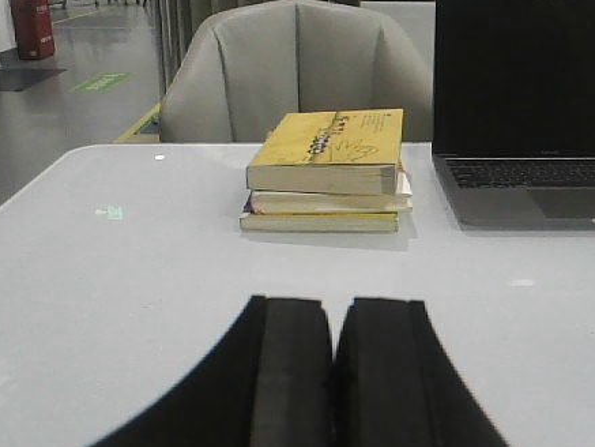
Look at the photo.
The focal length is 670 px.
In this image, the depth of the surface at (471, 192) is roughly 704 millimetres.
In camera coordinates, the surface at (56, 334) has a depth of 497 millimetres.
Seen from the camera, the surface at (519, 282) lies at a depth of 543 millimetres.
